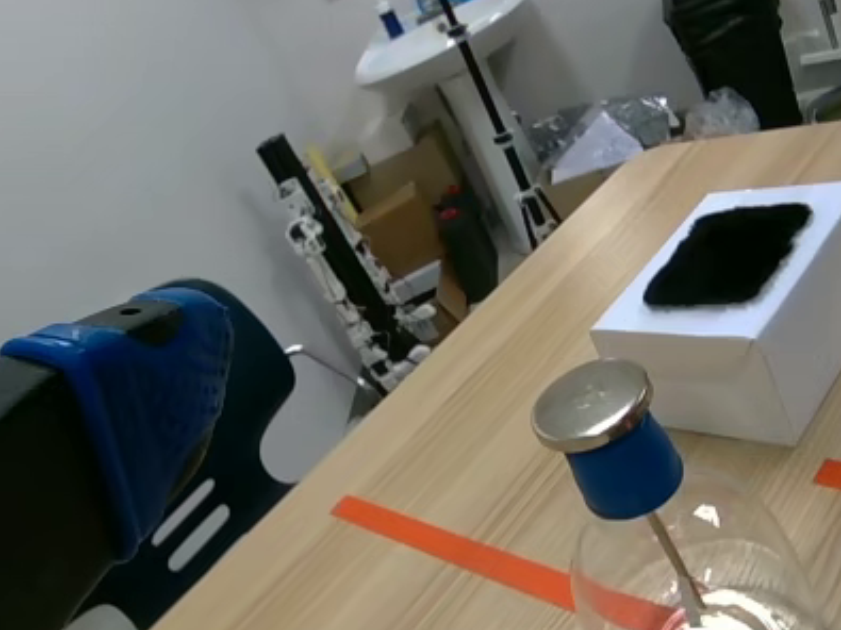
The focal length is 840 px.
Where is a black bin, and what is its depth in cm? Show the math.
Location: (720, 3)
Endpoints: (677, 40), (780, 22)
Size in the image = √((780 - 677)² + (40 - 22)²) = 105 px
Real size ≈ 27.7 cm
Depth = focal length · real size / size in the image = 840 · 27.7 / 105 = 221.6 cm
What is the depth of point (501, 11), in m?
2.20
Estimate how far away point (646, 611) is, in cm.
31.2
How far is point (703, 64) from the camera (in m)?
2.36
